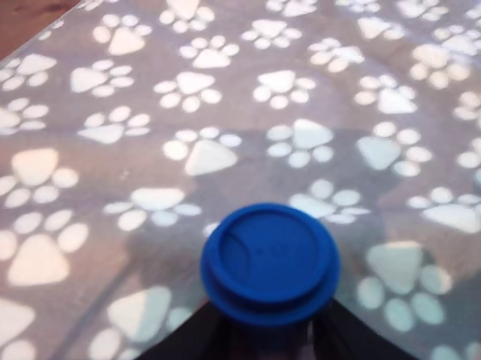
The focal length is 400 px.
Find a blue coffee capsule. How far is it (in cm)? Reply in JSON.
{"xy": [271, 263], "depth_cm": 9.9}
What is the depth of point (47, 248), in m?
0.15
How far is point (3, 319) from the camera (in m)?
0.13
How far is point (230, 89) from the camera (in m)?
0.21
